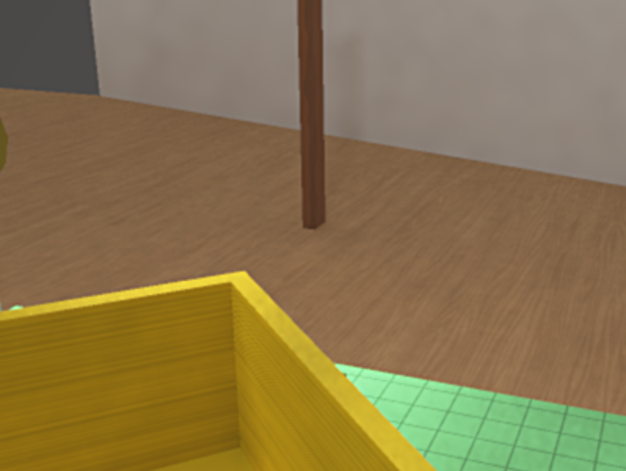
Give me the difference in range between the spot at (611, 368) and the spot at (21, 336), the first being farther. 143.7 centimetres
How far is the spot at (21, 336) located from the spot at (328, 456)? 19.0 centimetres
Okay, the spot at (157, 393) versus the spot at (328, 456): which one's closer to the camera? The spot at (328, 456)
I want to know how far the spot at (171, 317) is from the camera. 49.6 centimetres
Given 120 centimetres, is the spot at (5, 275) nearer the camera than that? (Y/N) N
